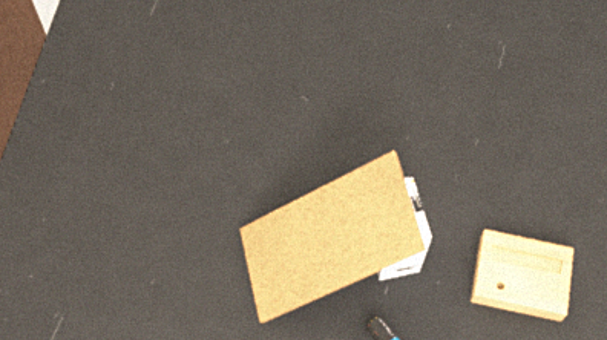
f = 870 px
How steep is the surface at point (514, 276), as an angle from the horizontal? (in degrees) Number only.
0
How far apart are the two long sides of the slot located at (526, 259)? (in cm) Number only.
1.2
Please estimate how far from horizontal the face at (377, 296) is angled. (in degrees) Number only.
0
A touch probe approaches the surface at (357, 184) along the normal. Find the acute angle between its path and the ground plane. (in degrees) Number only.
55
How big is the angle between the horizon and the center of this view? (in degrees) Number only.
61
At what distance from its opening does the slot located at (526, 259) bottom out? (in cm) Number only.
0.4
